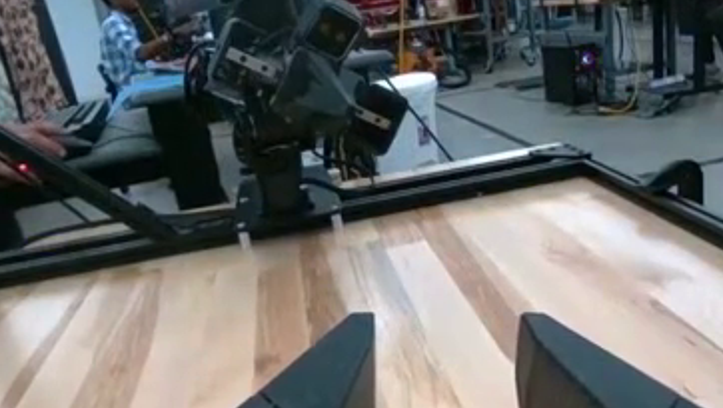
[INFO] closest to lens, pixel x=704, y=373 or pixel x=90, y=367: Pixel x=704, y=373
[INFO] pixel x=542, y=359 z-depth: 8.9 cm
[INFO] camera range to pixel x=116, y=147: 118.3 cm
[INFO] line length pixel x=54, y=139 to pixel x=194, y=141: 28.0 cm
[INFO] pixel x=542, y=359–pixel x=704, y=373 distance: 38.4 cm
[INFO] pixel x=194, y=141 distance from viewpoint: 114.1 cm
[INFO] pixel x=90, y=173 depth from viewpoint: 114.8 cm
